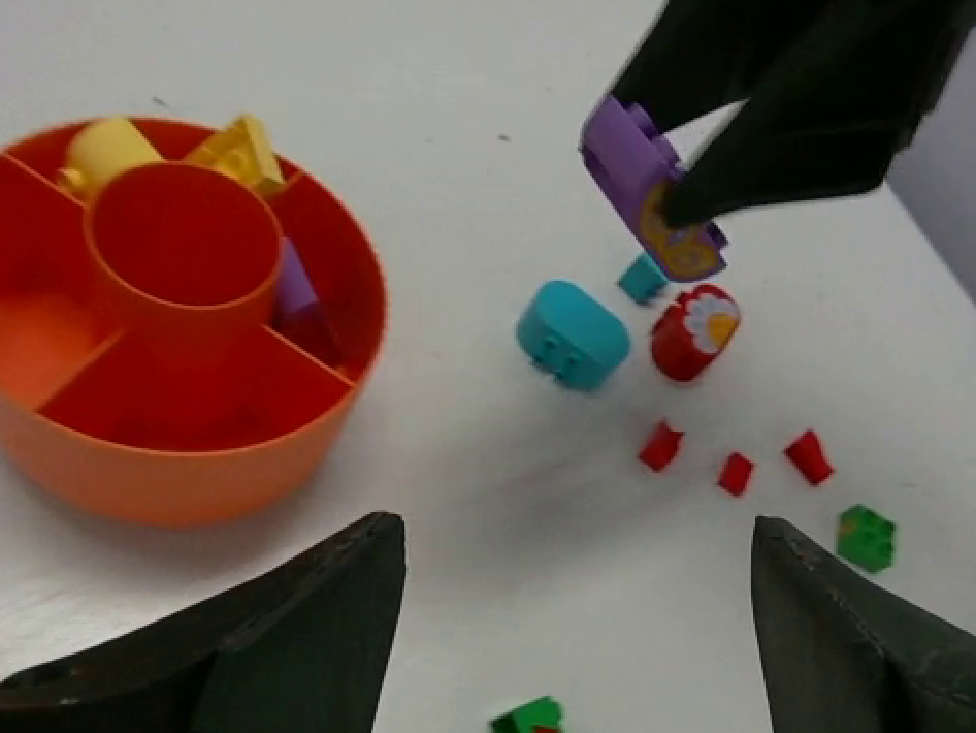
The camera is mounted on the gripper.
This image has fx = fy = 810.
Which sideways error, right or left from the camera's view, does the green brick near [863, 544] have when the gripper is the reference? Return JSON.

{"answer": "right"}

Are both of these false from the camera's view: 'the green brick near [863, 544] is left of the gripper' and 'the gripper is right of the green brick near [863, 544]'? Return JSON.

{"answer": "yes"}

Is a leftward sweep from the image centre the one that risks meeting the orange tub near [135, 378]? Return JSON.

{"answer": "yes"}

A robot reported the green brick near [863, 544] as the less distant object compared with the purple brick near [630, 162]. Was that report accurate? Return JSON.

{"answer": "no"}

